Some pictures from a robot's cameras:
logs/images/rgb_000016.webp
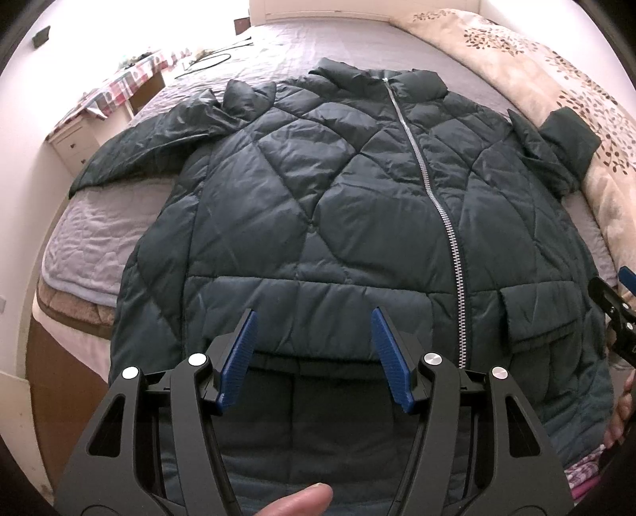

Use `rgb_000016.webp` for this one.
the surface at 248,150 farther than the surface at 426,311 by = 7.0 cm.
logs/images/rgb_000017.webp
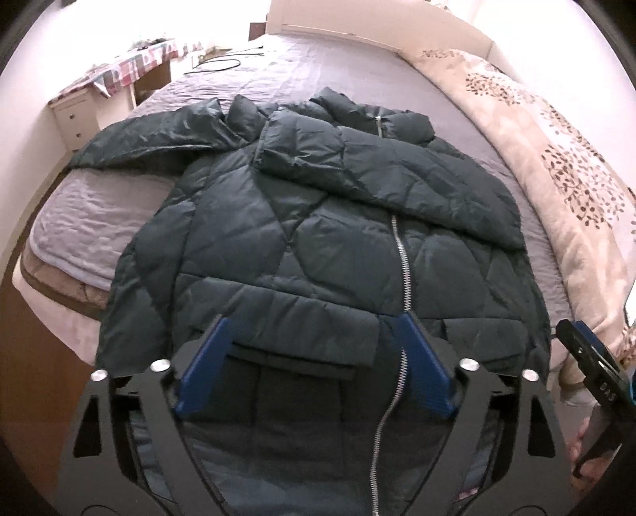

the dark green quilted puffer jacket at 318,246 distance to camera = 20.2 cm.
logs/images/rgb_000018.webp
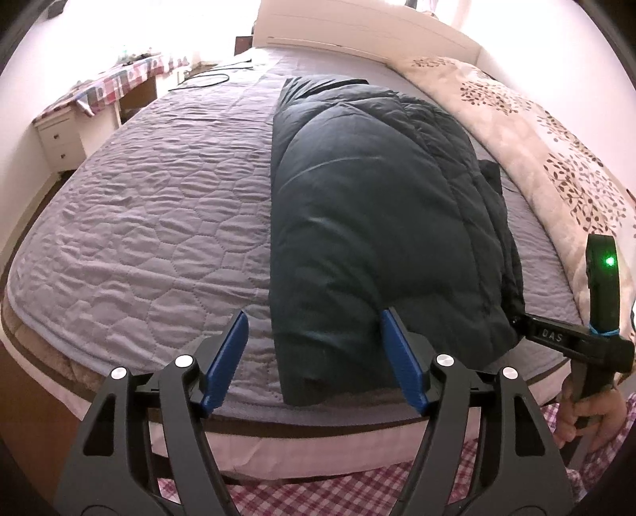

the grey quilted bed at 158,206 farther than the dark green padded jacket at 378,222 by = 10.0 cm.
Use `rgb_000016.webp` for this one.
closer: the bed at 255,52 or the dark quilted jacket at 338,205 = The dark quilted jacket.
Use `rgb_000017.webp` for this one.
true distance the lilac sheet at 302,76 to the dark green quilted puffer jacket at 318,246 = 59.8 cm.
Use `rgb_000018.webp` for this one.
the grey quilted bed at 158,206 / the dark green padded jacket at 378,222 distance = 23.7 cm.
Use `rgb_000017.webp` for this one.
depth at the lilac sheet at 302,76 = 54.4 cm.
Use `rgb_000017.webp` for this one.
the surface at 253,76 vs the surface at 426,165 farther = The surface at 253,76.
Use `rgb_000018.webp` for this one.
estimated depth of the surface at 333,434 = 14.7 cm.
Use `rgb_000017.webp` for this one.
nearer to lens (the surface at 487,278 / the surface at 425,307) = The surface at 425,307.
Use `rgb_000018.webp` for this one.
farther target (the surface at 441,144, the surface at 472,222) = The surface at 441,144.
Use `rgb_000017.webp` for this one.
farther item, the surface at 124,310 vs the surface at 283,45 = The surface at 283,45.
